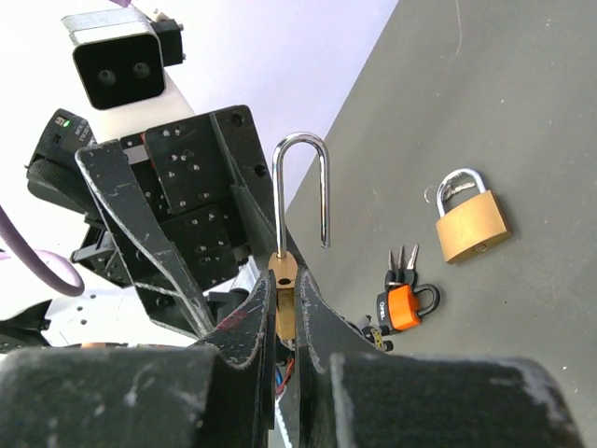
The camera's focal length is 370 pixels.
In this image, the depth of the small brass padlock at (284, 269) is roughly 14.6 cm.
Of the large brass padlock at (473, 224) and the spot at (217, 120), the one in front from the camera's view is the spot at (217, 120).
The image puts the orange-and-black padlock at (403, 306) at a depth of 38.5 cm.
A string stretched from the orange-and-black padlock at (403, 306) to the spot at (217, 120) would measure 28.0 cm.
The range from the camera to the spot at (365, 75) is 66.6 cm.
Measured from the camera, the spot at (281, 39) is 66.5 cm away.
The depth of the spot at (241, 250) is 23.5 cm.
